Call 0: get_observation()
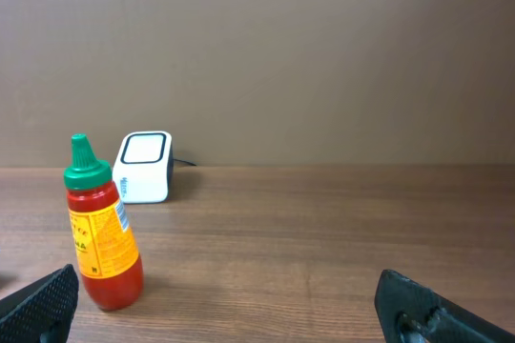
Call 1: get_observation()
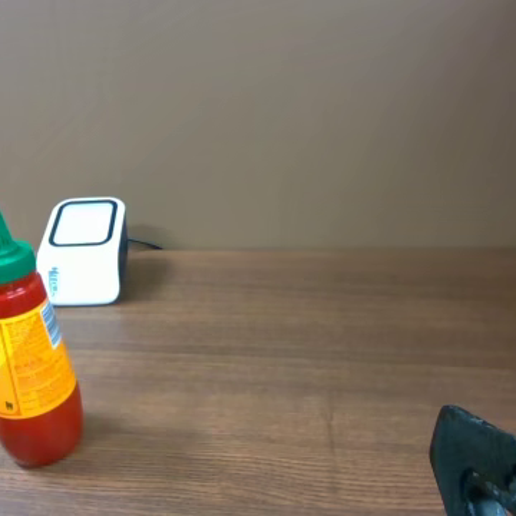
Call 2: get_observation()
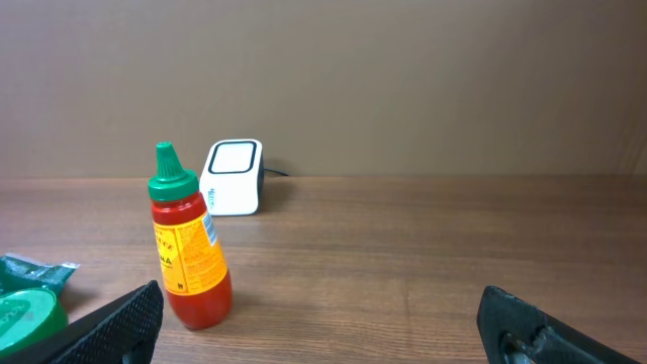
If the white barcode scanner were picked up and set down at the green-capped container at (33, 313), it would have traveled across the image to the left.
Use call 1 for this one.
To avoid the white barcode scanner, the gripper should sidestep right.
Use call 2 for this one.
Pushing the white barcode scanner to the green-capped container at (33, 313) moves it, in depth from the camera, closer
